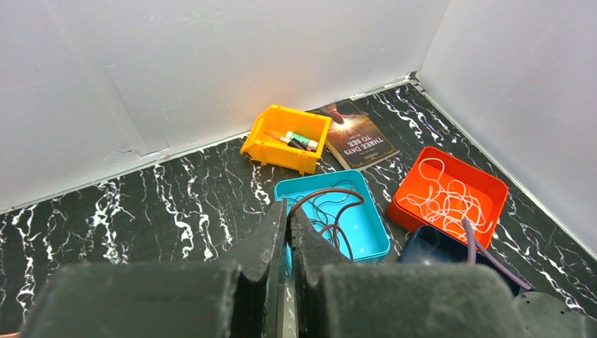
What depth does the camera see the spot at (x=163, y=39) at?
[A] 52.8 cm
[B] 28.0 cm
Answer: A
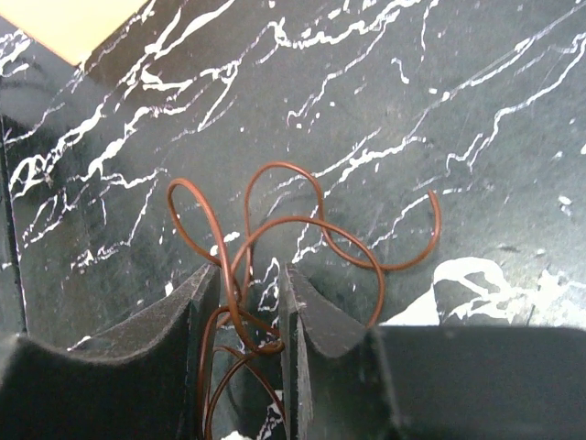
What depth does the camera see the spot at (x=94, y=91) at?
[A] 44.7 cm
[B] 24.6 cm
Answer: B
